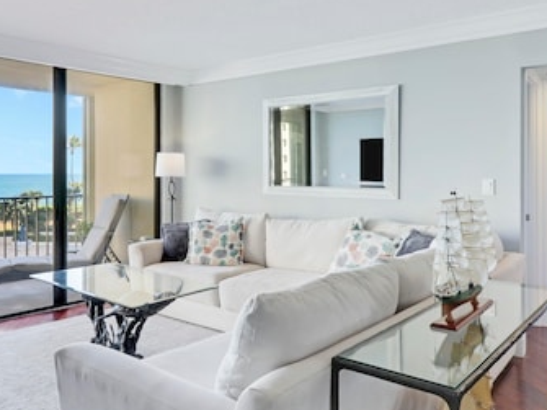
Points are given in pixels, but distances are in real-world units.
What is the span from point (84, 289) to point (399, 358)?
82.0 inches

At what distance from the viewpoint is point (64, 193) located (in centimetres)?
464

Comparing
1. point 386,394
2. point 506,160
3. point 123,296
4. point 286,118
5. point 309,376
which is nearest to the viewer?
point 309,376

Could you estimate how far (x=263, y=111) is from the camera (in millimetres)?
5069

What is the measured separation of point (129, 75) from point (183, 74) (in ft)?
2.13

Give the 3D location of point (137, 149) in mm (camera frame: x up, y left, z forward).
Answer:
(601, 1473, 5584)

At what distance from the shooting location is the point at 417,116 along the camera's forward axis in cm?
428

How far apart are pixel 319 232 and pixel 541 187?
181 cm

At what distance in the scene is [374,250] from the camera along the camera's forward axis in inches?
149

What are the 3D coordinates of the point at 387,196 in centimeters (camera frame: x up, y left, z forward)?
(7, -89, 444)

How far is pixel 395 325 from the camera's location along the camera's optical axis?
2001 mm

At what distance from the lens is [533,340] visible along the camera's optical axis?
13.7ft

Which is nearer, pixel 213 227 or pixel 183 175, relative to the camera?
pixel 213 227

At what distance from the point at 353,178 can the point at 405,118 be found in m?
0.66

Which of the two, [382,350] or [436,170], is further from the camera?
[436,170]

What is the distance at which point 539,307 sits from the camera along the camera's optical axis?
7.72ft

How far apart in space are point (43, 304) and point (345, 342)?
3652 mm

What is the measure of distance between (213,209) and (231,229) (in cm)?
81

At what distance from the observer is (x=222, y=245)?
4.53 metres

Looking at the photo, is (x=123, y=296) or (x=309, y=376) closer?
(x=309, y=376)

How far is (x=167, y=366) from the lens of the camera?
2.13 metres

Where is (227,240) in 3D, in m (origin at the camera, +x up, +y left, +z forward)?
(-0.30, 0.40, 4.55)

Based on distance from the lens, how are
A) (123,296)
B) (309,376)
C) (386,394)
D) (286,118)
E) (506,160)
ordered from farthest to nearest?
1. (286,118)
2. (506,160)
3. (123,296)
4. (386,394)
5. (309,376)
